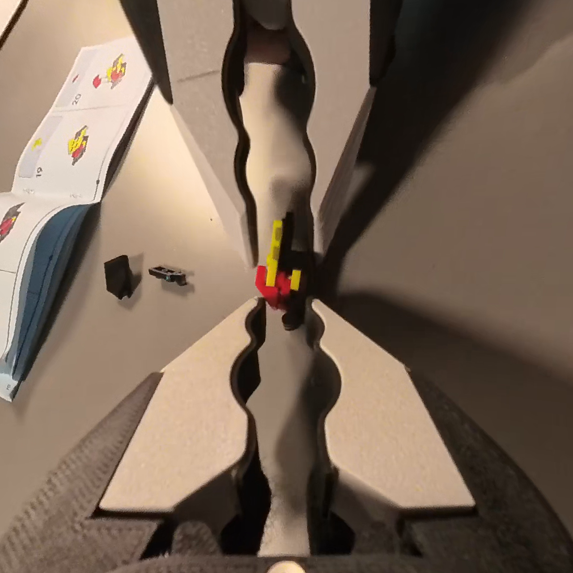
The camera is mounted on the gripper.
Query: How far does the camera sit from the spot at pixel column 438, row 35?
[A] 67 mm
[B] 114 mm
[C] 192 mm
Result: [C]
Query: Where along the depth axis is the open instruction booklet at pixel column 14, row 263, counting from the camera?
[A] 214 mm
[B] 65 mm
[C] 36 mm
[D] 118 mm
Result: [A]
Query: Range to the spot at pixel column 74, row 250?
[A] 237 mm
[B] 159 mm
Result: [A]
